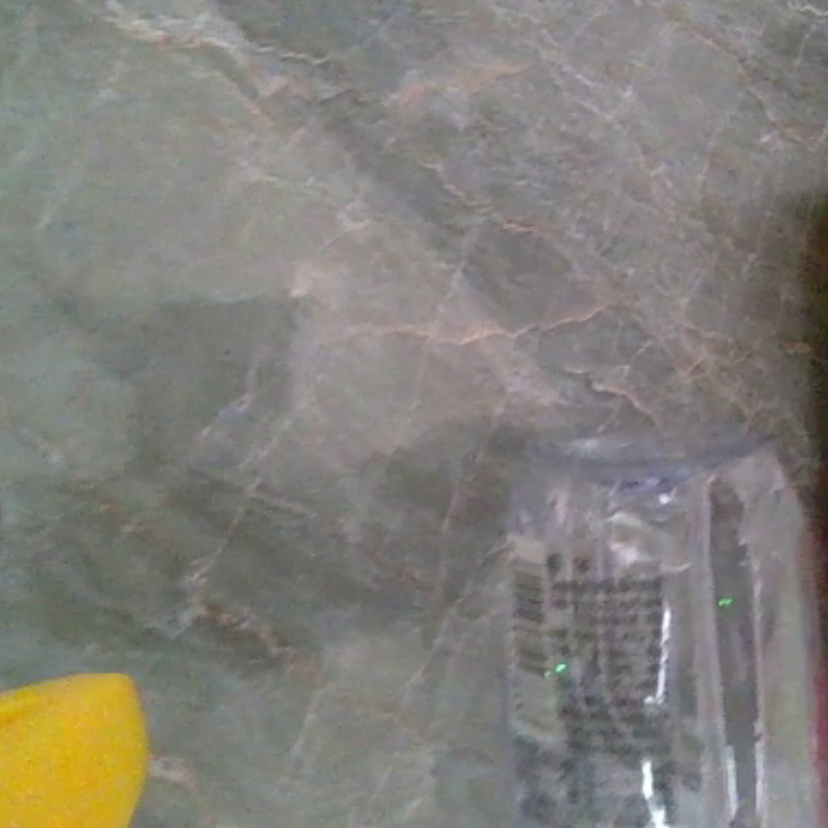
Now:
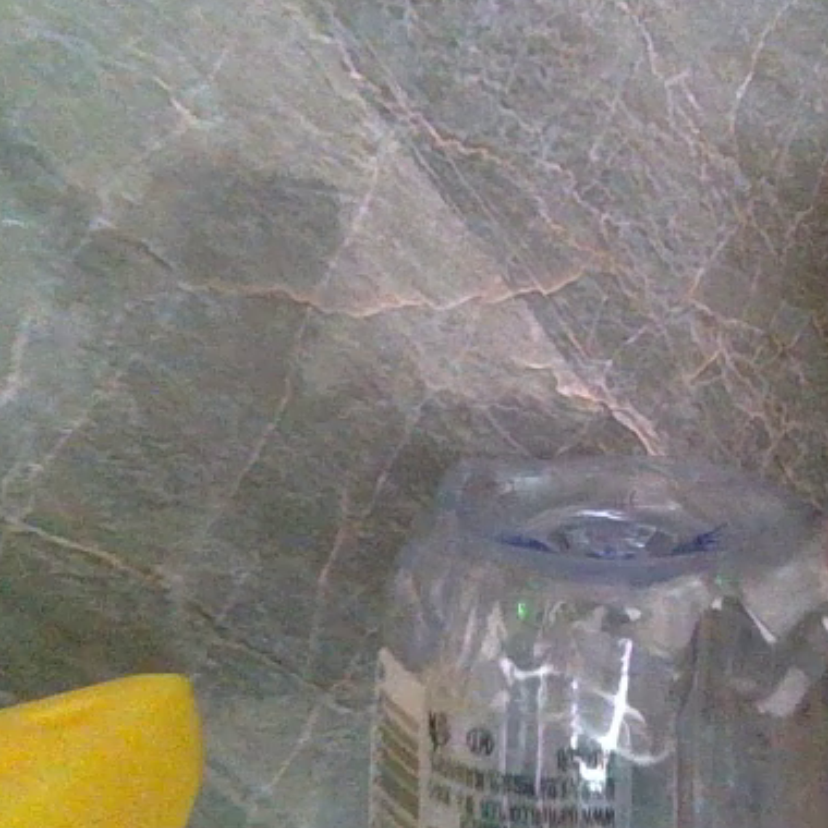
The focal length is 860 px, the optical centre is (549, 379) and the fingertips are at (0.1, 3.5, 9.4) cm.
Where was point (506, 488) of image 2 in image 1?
[569, 448]
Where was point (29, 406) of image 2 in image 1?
[256, 414]
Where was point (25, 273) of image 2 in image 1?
[254, 327]
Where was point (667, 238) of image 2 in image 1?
[661, 278]
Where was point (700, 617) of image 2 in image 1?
[702, 486]
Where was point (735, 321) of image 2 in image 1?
[713, 333]
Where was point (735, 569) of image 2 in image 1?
[719, 459]
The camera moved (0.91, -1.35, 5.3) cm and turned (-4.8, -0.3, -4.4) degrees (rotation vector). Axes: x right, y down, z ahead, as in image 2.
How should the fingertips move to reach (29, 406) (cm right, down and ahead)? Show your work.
In image 1: (256, 414)
Lens distortion: small
With the camera's turn undone = (256, 414) rotated by (4.8, 0.3, 4.4) degrees = (262, 320)
Shift in x = 262 - 29 = 233 px
Pixels from centre = 262 - 549 = -287 px
Depth = (focal length · move right - pixels from centre · move ahead) / shift = (860 · 0.91 - (-287) · 5.3) / 233 = (782.6 - (-1521.1)) / 233 = 2303.7 / 233 = 9.9 cm
Right of the camera = (x - centre x) · depth / focal length = (29 - 549) · 9.9 / 860 = -6.0 cm
Down from the camera = (y - centre y) · depth / focal length = (406 - 379) · 9.9 / 860 = 0.3 cm
From the fingertips = (right, down, depth) - fingertips = (-6.0, 0.3, 9.9) - (0.1, 3.5, 9.4) = (-6.1, -3.2, 0.5) cm
If I closed now, would that point be between the fingertips? no
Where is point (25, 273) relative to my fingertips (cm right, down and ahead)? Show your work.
In image 1: (254, 327)
Lens distortion: small
With the camera's turn undone = (254, 327) rotated by (4.8, 0.3, 4.4) degrees = (264, 232)
Shift in x = 264 - 25 = 239 px
Pixels from centre = 264 - 549 = -285 px
Depth = (focal length · move right - pixels from centre · move ahead) / shift = (860 · 0.91 - (-285) · 5.3) / 239 = (782.6 - (-1510.5)) / 239 = 2293.1 / 239 = 9.6 cm
Right of the camera = (x - centre x) · depth / focal length = (25 - 549) · 9.6 / 860 = -5.8 cm
Down from the camera = (y - centre y) · depth / focal length = (273 - 379) · 9.6 / 860 = -1.2 cm
From the fingertips = (right, down, depth) - fingertips = (-5.8, -1.2, 9.6) - (0.1, 3.5, 9.4) = (-5.9, -4.7, 0.2) cm
If I closed now, would that point be between the fingertips? no
